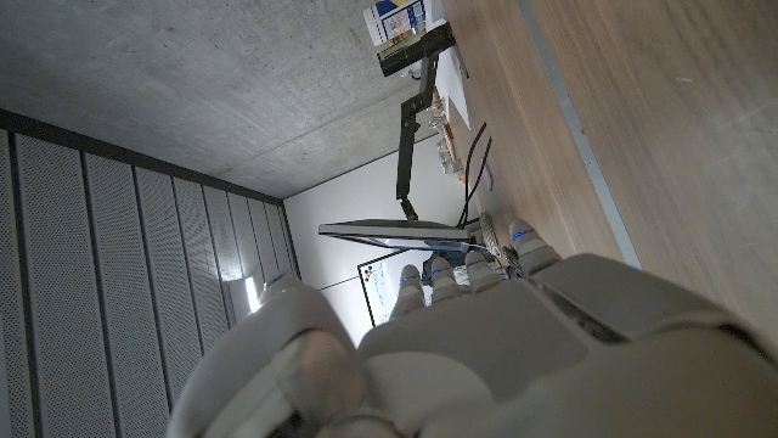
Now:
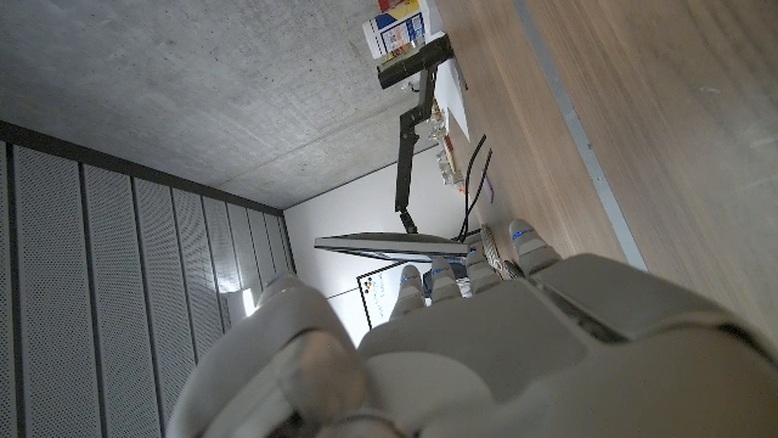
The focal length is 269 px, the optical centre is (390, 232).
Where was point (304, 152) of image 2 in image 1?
[304, 141]
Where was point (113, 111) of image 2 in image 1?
[113, 99]
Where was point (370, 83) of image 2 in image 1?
[370, 71]
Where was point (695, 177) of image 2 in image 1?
[672, 158]
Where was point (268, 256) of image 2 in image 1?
[269, 245]
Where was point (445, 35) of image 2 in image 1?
[446, 23]
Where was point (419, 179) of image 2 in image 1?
[420, 167]
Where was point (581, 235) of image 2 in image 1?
[576, 221]
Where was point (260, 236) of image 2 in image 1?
[261, 226]
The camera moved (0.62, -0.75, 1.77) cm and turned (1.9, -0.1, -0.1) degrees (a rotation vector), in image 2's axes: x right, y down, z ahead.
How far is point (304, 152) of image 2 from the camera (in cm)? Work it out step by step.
Same point in image 1: (304, 141)
Lens distortion: small
Corrected for the turn = (304, 141) rotated by (-1.9, 0.1, 0.1) degrees = (306, 151)
Parallax in x = 306 − 304 = 2 px, too small to triangulate
Depth ≈ 181.1 cm
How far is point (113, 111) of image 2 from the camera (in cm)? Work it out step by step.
Same point in image 1: (113, 99)
Lens distortion: small, but non-square pixels can throw off triangulation
Depth ≈ 111.7 cm
